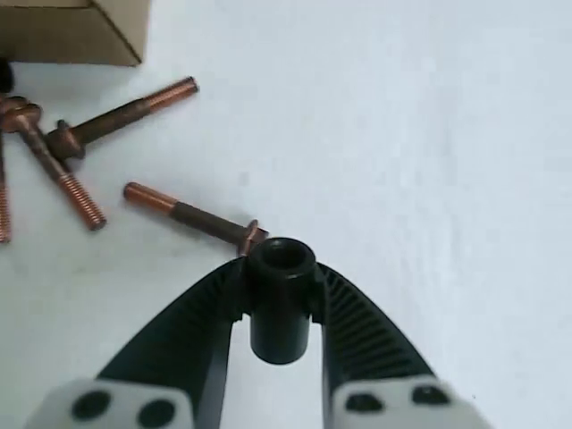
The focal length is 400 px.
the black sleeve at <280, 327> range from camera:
12.8 centimeters
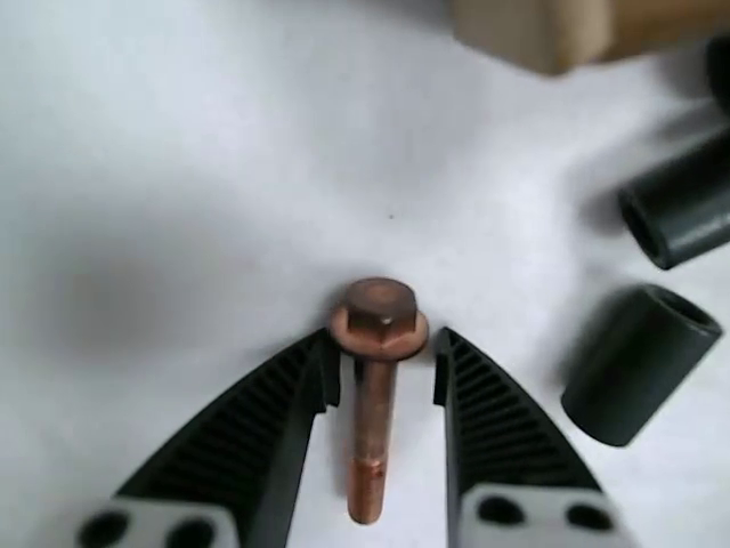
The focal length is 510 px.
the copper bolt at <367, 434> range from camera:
12.3 centimeters
